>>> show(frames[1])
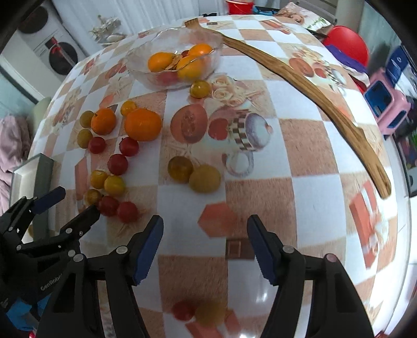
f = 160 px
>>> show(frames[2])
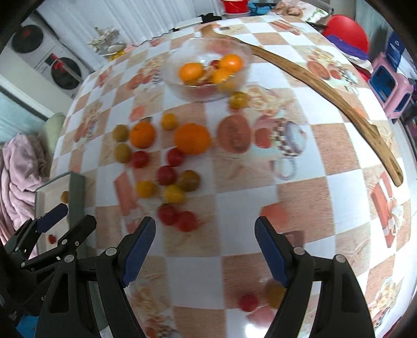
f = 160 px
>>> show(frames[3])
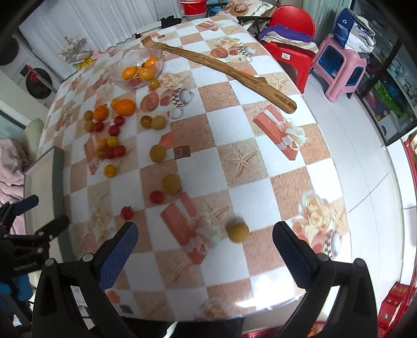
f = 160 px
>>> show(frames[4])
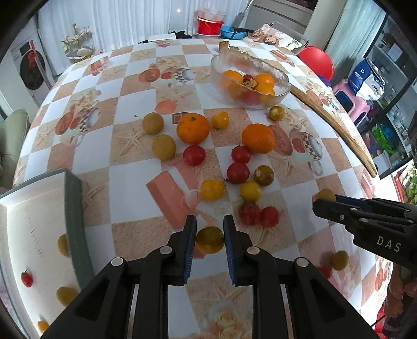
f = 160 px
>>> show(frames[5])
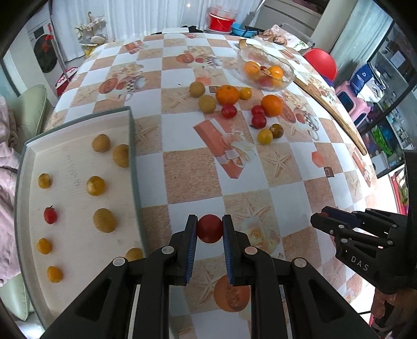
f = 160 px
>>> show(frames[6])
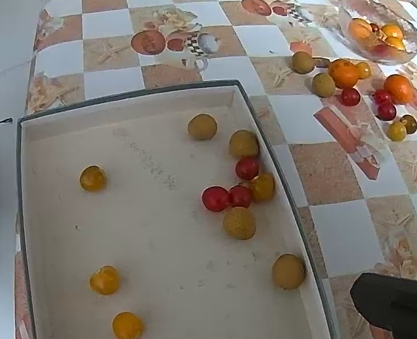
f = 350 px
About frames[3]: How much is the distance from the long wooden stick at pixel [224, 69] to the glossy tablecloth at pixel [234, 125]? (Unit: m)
0.13 m.
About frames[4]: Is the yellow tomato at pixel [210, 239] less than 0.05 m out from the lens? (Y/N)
N.
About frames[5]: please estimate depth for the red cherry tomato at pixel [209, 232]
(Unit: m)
0.11 m.
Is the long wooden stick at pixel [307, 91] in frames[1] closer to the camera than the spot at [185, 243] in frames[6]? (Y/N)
Y.
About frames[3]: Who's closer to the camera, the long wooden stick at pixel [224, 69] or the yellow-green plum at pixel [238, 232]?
The yellow-green plum.
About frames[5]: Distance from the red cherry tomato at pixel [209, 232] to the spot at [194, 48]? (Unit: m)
0.42 m.
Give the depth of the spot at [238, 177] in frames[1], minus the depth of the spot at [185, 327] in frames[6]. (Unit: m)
-0.10 m.
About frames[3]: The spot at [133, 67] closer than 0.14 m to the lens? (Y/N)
N.
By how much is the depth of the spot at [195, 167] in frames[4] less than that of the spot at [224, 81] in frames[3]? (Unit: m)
0.09 m.
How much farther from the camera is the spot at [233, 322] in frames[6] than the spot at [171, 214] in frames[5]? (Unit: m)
0.07 m.
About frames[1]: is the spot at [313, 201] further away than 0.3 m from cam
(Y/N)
N.
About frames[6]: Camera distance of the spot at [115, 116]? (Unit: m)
0.32 m.
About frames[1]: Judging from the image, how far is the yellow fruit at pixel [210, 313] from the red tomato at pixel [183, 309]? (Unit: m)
0.02 m.
